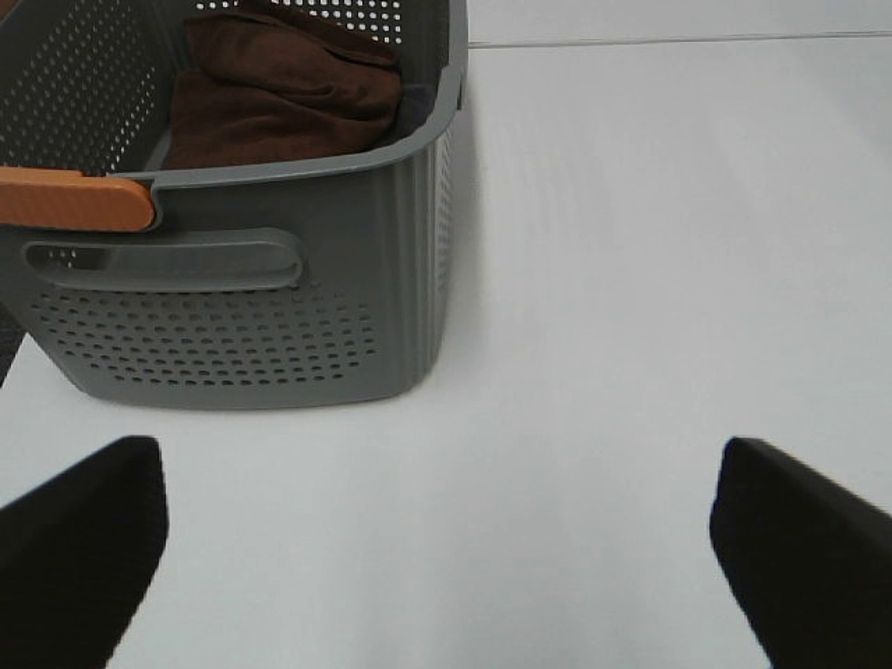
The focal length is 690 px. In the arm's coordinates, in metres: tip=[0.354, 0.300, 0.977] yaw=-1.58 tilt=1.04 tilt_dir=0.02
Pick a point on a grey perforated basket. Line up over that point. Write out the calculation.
Grey perforated basket: at (279, 279)
Spot straight below the gripper: below the image
Offset right in the image ≈ -0.070 m
Offset up in the image ≈ 0.138 m
Image right, in the arm's axes = (cos(yaw), sin(yaw)) = (cos(-1.58), sin(-1.58)) = (-0.009, -1.000)
Image up, in the arm's axes = (-sin(yaw), cos(yaw)) = (1.000, -0.009)
Move = offset right × image right + offset up × image up = -0.070 × (-0.009, -1.000) + 0.138 × (1.000, -0.009) = (0.139, 0.069) m
New position = tip + move = (0.354, 0.300) + (0.139, 0.069) = (0.493, 0.369) m
Length of the move = √(0.139² + 0.069²) = 0.155 m
Lined up to begin with (within 0.02 m)? 0.155 ≥ 0.02, so no
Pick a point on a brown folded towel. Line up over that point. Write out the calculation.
Brown folded towel: at (279, 91)
Spot straight below the gripper: below the image
Offset right in the image ≈ -0.118 m
Offset up in the image ≈ 0.373 m
Image right, in the arm's axes = (cos(yaw), sin(yaw)) = (cos(-1.58), sin(-1.58)) = (-0.009, -1.000)
Image up, in the arm's axes = (-sin(yaw), cos(yaw)) = (1.000, -0.009)
Move = offset right × image right + offset up × image up = -0.118 × (-0.009, -1.000) + 0.373 × (1.000, -0.009) = (0.374, 0.115) m
New position = tip + move = (0.354, 0.300) + (0.374, 0.115) = (0.728, 0.415) m
Length of the move = √(0.374² + 0.115²) = 0.391 m
Lined up to begin with (within 0.02 m)? 0.391 ≥ 0.02, so no
